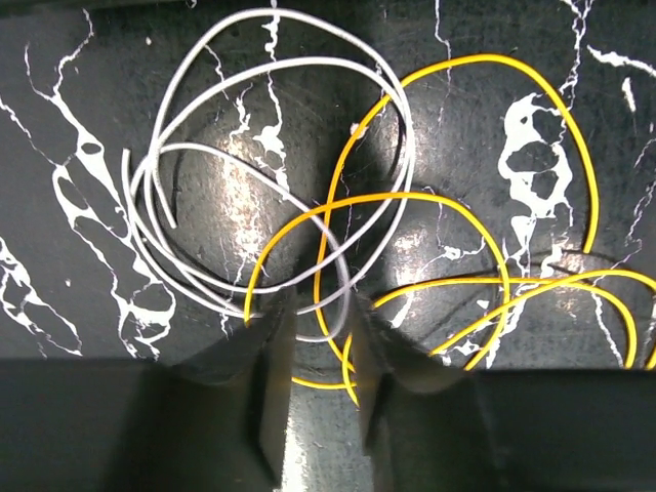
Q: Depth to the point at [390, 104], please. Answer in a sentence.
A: From where the picture was taken, the point at [390, 104] is about 13.6 centimeters away.
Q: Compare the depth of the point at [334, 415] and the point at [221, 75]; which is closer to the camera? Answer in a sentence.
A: Looking at the point at [334, 415] and the point at [221, 75], what sits nearer the lens is the point at [221, 75].
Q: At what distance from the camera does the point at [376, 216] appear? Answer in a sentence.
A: In camera coordinates, the point at [376, 216] has a depth of 14.5 centimeters.
